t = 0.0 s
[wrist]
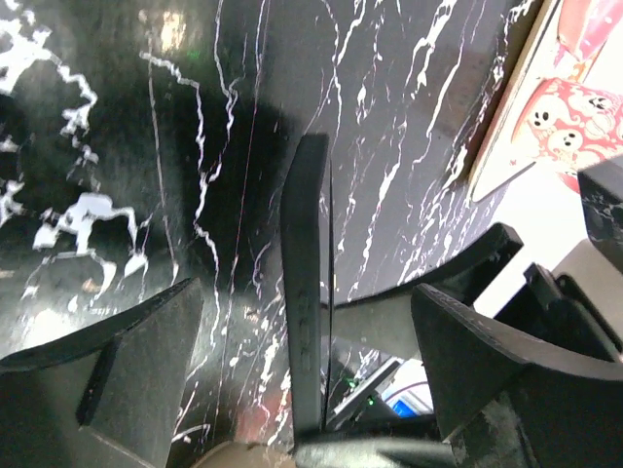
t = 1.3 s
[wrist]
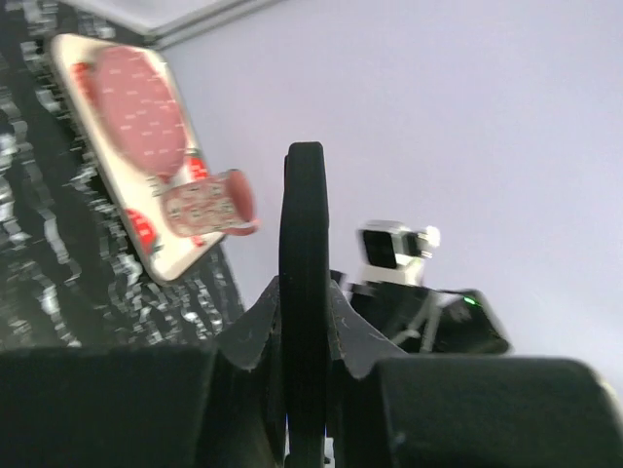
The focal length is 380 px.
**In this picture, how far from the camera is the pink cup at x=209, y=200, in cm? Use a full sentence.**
Judging by eye, the pink cup at x=209, y=200 is 56.7 centimetres from the camera.

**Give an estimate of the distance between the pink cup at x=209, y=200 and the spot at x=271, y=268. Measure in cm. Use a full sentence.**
As the crow flies, the pink cup at x=209, y=200 to the spot at x=271, y=268 is 29.5 centimetres.

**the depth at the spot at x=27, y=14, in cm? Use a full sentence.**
The camera's distance to the spot at x=27, y=14 comes out to 43.7 centimetres.

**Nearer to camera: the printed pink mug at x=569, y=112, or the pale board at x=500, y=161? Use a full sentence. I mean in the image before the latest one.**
Checking the printed pink mug at x=569, y=112 against the pale board at x=500, y=161, the one with less depth is the printed pink mug.

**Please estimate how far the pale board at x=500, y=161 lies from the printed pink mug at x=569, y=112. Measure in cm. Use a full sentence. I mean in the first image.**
Measured in 3D, the distance from the pale board at x=500, y=161 to the printed pink mug at x=569, y=112 is 8.2 centimetres.

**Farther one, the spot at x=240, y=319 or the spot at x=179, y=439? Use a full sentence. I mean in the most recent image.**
Comparing the spot at x=240, y=319 with the spot at x=179, y=439, the object at greater depth is the spot at x=240, y=319.

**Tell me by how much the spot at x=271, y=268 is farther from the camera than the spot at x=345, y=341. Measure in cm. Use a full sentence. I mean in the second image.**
Seen from the camera, the spot at x=271, y=268 lies further off than the spot at x=345, y=341 by about 74.2 centimetres.

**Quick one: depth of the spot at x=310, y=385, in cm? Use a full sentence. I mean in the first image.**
The depth of the spot at x=310, y=385 is 14.1 centimetres.

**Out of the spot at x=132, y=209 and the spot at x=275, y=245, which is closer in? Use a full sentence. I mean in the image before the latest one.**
Of the spot at x=132, y=209 and the spot at x=275, y=245, the lower depth value goes to the spot at x=132, y=209.

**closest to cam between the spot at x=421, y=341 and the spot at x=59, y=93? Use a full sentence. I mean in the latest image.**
Of the spot at x=421, y=341 and the spot at x=59, y=93, the camera is closer to the spot at x=421, y=341.

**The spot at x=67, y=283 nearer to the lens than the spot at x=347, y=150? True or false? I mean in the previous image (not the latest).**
true

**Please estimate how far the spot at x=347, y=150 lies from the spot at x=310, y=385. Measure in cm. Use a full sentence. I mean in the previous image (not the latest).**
The direct distance between the spot at x=347, y=150 and the spot at x=310, y=385 works out to 12.3 centimetres.

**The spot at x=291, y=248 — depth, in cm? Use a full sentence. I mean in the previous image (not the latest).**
The camera's distance to the spot at x=291, y=248 comes out to 10.7 centimetres.

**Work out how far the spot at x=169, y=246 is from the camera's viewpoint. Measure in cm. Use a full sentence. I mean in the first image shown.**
The camera depth at the spot at x=169, y=246 is 15.1 centimetres.

